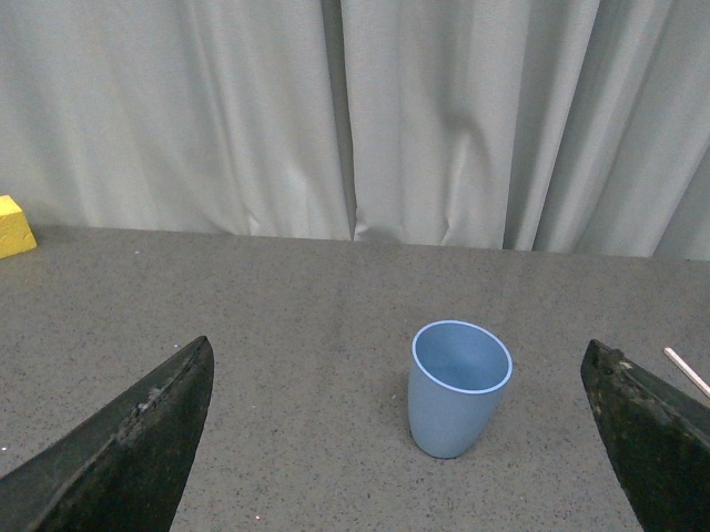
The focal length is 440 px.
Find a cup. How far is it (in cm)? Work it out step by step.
Location: (462, 365)
Endpoints: (453, 457), (465, 322)
Apparent size = √((465 − 453)² + (457 − 322)²) = 136 px
True size ≈ 11.6 cm
Distance = focal length × true size / apparent size = 440 × 11.6 / 136 = 37.5 cm
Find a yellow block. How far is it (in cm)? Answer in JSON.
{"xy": [20, 233], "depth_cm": 60.5}
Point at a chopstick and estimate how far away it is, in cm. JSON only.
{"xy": [669, 351], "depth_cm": 52.7}
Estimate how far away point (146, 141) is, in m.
0.598
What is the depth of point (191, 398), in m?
0.085
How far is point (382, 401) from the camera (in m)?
0.432
